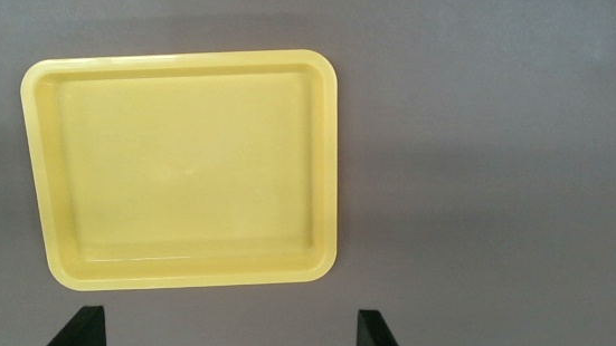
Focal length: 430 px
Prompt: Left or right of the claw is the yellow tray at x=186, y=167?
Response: Left for the yellow tray at x=186, y=167.

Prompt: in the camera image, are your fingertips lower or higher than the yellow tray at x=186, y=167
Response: The fingertips are lower in the camera image.

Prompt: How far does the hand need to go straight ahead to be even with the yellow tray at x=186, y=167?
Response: Approx. 345 mm.

